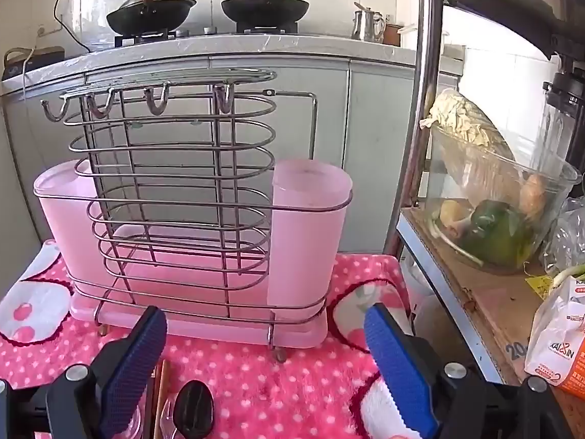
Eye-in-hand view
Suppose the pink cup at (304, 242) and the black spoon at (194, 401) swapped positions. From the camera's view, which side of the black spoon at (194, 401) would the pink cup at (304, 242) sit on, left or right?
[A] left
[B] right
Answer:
[A]
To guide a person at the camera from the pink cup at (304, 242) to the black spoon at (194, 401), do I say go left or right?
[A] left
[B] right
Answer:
[A]
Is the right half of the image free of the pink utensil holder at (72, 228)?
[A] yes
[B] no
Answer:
[A]
